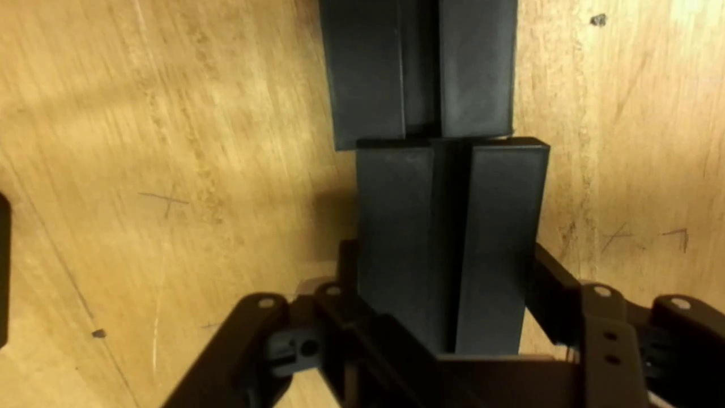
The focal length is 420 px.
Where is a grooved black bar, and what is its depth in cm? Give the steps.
Location: (477, 20)
Edge pixels: (440, 68), (513, 68)
Apparent span = 513 - 440 = 73 px
Physical span ≈ 2.3 cm
Depth = focal length * physical span / apparent span = 420 * 2.3 / 73 = 13.2 cm
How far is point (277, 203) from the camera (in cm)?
17.1
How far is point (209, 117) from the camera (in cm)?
15.8
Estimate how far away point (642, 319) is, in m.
0.116
